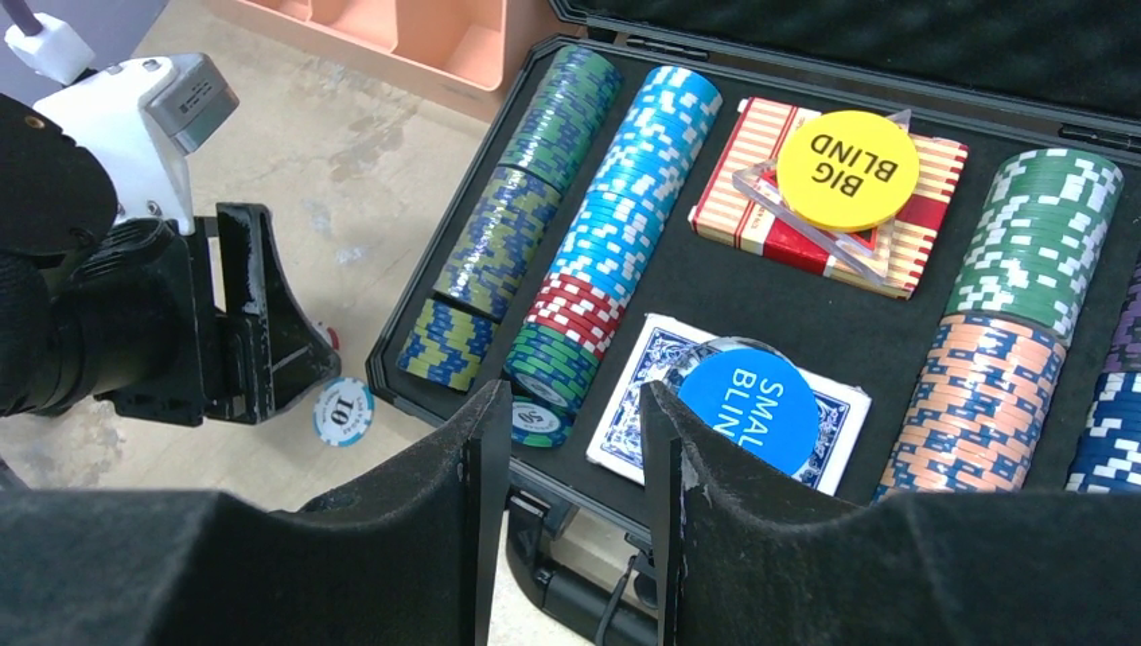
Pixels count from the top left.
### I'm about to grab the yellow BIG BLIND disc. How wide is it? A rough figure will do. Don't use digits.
Five centimetres.

